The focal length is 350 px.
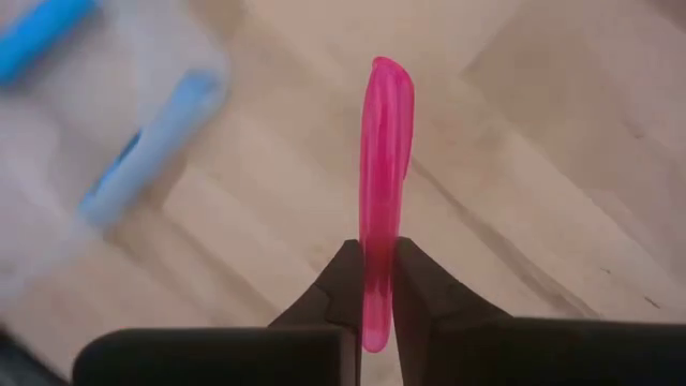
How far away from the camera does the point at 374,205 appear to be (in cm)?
9.8

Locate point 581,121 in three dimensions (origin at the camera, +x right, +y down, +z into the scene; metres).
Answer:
(0.118, -0.036, 0.168)

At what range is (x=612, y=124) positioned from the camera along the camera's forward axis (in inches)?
6.54

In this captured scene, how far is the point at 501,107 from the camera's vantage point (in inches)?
6.83

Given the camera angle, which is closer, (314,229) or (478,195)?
(478,195)

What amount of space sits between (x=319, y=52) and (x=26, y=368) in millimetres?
361

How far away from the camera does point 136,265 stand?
0.247m

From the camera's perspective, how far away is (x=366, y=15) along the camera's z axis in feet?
0.568

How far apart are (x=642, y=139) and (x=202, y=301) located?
0.276 metres

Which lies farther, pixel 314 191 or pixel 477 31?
pixel 314 191

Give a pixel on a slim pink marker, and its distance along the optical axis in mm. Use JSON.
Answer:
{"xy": [385, 193], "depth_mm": 98}

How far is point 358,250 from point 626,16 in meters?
0.165

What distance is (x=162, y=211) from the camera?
229mm

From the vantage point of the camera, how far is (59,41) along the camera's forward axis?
0.673 feet

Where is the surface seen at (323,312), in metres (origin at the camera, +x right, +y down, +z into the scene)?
(-0.003, 0.021, 0.062)

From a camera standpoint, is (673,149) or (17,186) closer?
(673,149)

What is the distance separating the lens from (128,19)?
0.194m

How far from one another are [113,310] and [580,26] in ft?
1.137
